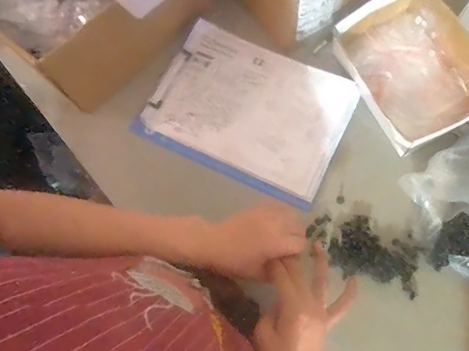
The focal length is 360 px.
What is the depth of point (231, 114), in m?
0.565
